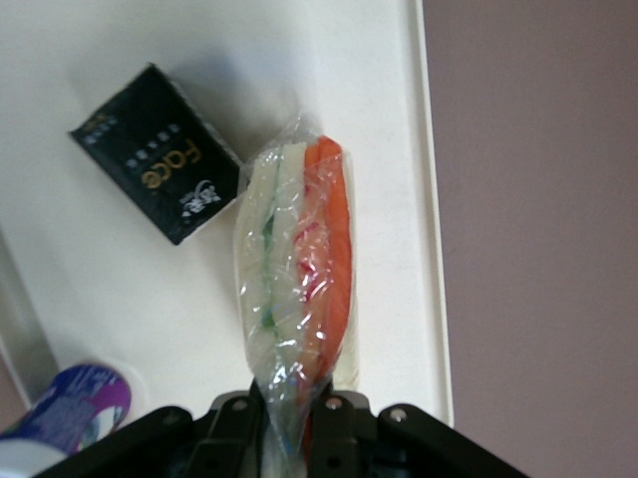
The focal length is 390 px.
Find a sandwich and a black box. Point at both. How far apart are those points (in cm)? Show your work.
Sandwich: at (294, 289), depth ~ 13.7 cm
Black box: at (155, 154), depth ~ 18.5 cm
Gap in the image plane ~ 9.2 cm
Depth gap = 18.5 - 13.7 = 4.8 cm
Straight-line distance = sqrt(gap in the image plane**2 + depth gap**2) = sqrt(9.2**2 + 4.8**2) = 10.4 cm
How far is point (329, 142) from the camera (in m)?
0.17
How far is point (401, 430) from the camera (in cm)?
9.7
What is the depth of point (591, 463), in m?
0.31
